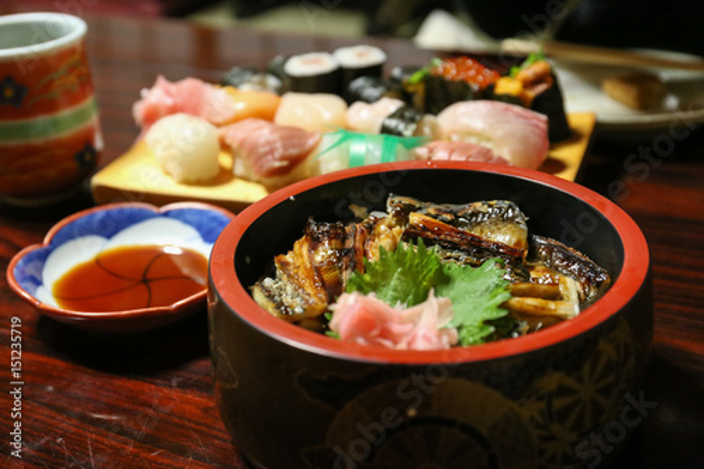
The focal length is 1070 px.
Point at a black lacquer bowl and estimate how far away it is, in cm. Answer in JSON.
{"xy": [441, 386], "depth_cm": 30.9}
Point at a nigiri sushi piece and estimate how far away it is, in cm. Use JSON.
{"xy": [497, 130], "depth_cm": 51.6}
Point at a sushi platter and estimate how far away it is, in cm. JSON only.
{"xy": [337, 126], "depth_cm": 55.3}
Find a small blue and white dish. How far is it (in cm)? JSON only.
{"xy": [114, 237], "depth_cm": 46.1}
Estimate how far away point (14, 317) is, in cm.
42.7
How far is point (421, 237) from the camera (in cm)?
37.2
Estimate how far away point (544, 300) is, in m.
0.348
